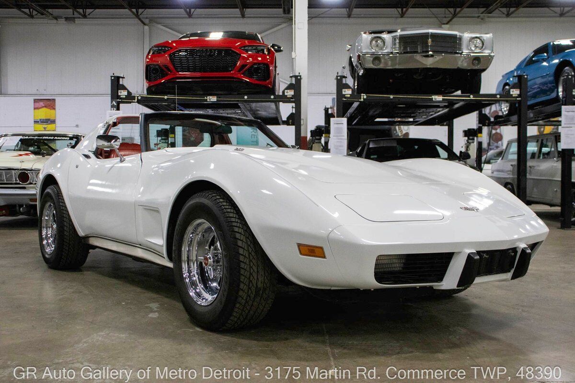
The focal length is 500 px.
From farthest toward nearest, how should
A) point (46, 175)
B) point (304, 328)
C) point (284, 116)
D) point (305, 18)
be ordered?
point (284, 116) → point (305, 18) → point (46, 175) → point (304, 328)

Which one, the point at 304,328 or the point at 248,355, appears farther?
the point at 304,328

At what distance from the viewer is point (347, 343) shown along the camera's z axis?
2271 millimetres

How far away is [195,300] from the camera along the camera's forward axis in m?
2.47

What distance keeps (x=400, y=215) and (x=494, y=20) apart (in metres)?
19.5

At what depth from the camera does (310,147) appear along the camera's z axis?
346 inches

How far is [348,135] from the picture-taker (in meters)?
10.4

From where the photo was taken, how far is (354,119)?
1021cm

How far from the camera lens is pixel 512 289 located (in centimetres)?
347

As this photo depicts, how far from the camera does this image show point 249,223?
85.5 inches

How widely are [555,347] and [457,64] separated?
501cm

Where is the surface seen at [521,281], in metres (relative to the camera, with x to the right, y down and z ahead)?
(1.75, 0.67, 3.77)

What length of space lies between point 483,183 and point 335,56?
54.3 ft

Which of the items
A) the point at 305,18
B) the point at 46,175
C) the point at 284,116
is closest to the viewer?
the point at 46,175

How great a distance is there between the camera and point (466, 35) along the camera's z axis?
6.55 metres

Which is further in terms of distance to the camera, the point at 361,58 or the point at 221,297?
the point at 361,58

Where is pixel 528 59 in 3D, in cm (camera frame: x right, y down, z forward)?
(402, -221, 838)

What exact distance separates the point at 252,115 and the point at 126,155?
5.35 m

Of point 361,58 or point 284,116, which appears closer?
point 361,58

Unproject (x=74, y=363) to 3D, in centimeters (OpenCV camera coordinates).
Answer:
(-86, 70, 204)

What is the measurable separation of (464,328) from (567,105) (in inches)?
223

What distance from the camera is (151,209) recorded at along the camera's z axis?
109 inches

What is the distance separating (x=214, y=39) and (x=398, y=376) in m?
5.30
